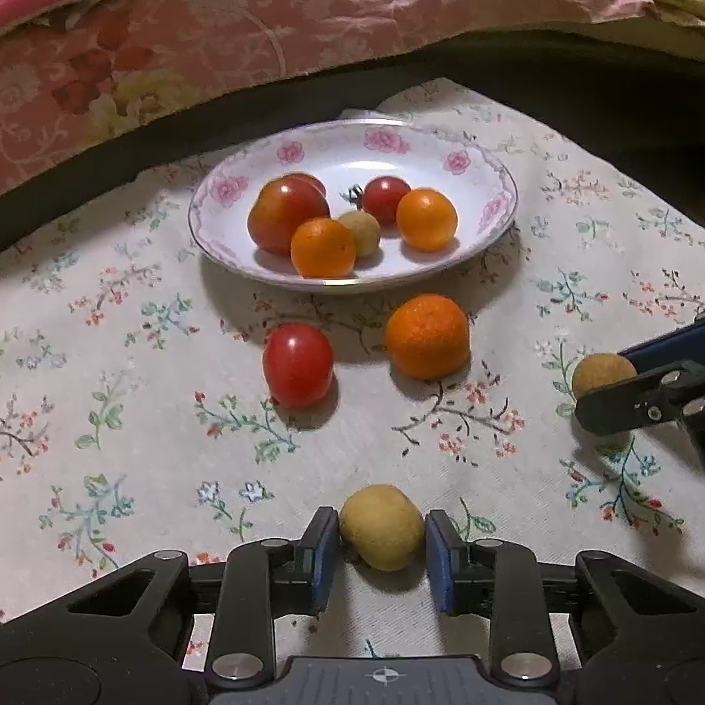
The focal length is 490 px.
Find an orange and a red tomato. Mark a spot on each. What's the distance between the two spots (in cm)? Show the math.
Orange: pixel (427, 336), depth ≈ 19.7 cm
Red tomato: pixel (297, 366), depth ≈ 19.1 cm
Difference across the image ≈ 5.3 cm
Depth difference = 19.7 − 19.1 = 0.6 cm
Distance = √(difference across the image² + depth difference²) = √(5.3² + 0.6²) = 5.3 cm
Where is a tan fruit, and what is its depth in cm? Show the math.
Pixel: (379, 526)
Edge pixels: (352, 494), (414, 560)
Apparent size = √((414 − 352)² + (560 − 494)²) = 91 px
True size ≈ 2.8 cm
Depth = focal length × true size ÷ apparent size = 490 × 2.8 ÷ 91 = 15.1 cm
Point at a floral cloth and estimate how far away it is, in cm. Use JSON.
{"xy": [58, 391], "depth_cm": 20.9}
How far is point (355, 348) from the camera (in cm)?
22.5
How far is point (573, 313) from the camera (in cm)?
23.8
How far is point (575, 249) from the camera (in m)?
0.270
